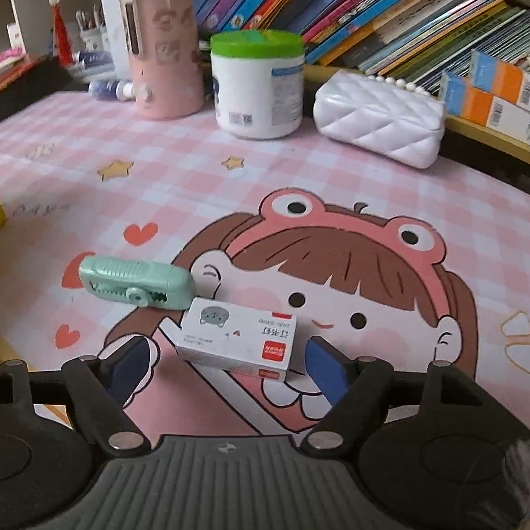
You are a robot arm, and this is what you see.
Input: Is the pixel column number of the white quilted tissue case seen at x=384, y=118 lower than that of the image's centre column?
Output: no
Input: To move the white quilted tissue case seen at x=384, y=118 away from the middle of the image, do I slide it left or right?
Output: right
